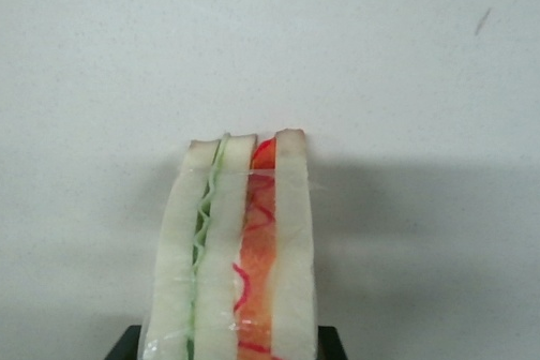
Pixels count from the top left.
<question>Up or down, in the image from the gripper's camera, to point the fingers at the sandwich located at 235,300? Tell me briefly.</question>
<answer>The answer is up.</answer>
<question>The gripper needs to line up with the sandwich located at 235,300; what side-to-side move does that take? Tell me briefly.</question>
<answer>Roughly 0.3 centimetres to the right.</answer>
